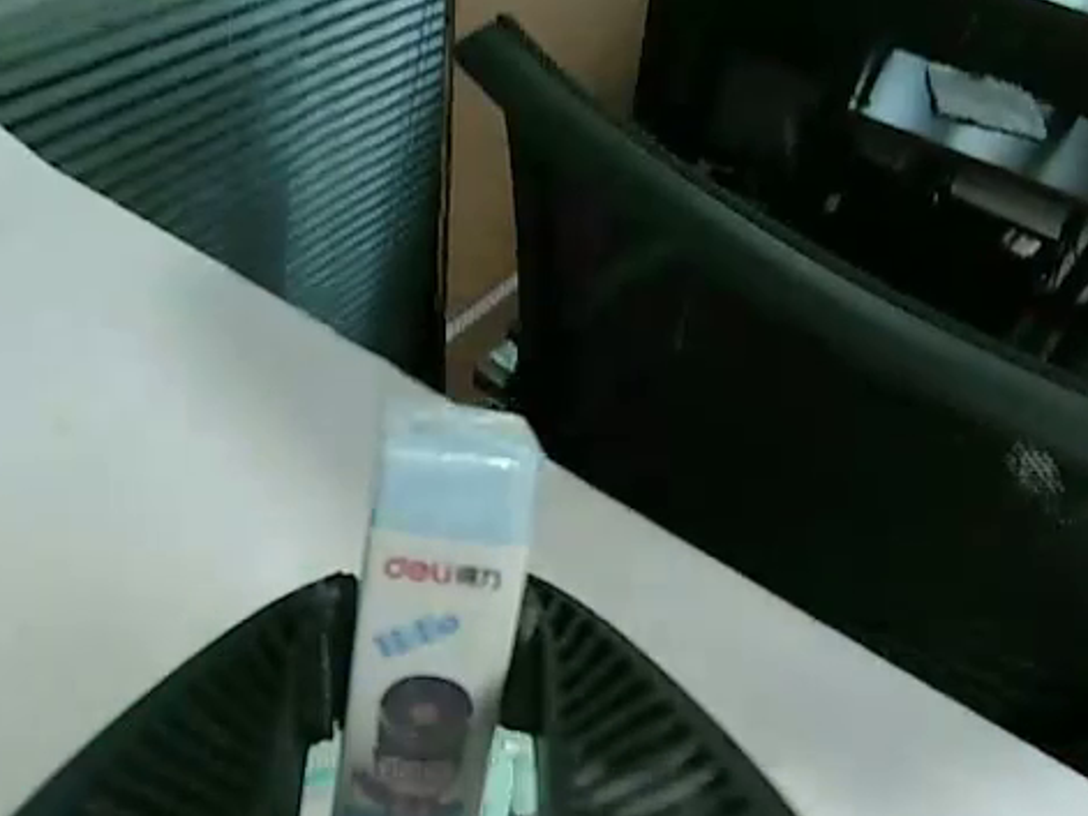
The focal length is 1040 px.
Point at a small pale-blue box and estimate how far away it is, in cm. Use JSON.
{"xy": [442, 537], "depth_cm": 12.0}
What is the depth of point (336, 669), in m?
0.12
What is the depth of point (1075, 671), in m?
0.58
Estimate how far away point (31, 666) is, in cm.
48.1
